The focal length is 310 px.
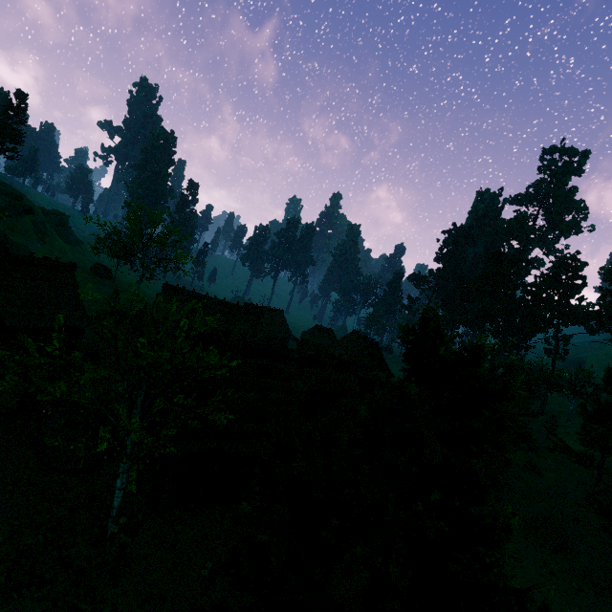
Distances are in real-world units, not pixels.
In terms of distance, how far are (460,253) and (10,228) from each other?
90.5 meters

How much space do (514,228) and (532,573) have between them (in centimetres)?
6825

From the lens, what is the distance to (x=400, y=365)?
3024 inches

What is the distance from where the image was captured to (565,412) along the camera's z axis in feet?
190

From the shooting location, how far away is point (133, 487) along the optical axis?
27.7 ft

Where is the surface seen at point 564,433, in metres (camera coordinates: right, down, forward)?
(37.83, 18.67, 44.75)

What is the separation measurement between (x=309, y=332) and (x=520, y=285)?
143 feet

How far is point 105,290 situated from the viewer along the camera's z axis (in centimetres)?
5553

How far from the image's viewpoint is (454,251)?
2825 inches

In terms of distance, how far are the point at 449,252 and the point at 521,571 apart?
65.7 metres

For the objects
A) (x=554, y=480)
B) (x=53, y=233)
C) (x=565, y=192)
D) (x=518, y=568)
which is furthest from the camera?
(x=565, y=192)

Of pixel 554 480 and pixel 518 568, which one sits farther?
pixel 554 480

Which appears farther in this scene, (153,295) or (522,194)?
(522,194)

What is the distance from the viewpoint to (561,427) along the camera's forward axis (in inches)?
1844

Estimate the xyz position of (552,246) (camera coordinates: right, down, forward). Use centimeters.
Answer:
(5723, -1389, 7112)

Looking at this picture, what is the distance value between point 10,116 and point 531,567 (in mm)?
90190

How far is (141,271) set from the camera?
43188 mm

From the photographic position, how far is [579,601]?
1730 centimetres

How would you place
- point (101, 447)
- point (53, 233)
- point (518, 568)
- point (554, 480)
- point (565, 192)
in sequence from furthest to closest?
point (565, 192), point (53, 233), point (554, 480), point (518, 568), point (101, 447)

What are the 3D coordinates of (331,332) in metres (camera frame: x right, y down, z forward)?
(5.32, 5.52, 64.19)

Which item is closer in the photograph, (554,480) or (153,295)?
(554,480)

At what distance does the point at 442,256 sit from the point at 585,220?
104 feet

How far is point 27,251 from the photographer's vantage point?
4806 centimetres
